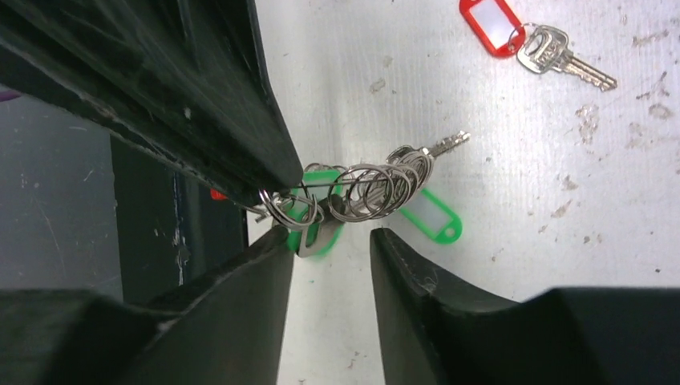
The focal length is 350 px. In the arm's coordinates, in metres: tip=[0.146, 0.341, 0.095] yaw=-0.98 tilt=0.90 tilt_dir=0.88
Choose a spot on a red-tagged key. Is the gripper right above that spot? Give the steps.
Red-tagged key: pixel (493, 24)
Going straight down, the gripper lands at: (378, 216)
Error right in the image ≈ 0.070 m
Error up in the image ≈ 0.115 m
Image right, in the arm's axes = (cos(yaw), sin(yaw)) = (cos(-0.98), sin(-0.98)) = (0.557, -0.830)
Image up, in the arm's axes = (-sin(yaw), cos(yaw)) = (0.830, 0.557)
Move = error right × image right + error up × image up = 0.070 × (0.557, -0.830) + 0.115 × (0.830, 0.557) = (0.134, 0.006) m
Goal = tip + move = (0.146, 0.341) + (0.134, 0.006) = (0.280, 0.347) m
Length of the move = √(0.134² + 0.006²) = 0.134 m
Lined up (within 0.02 m)? 0.134 ≥ 0.02, so no
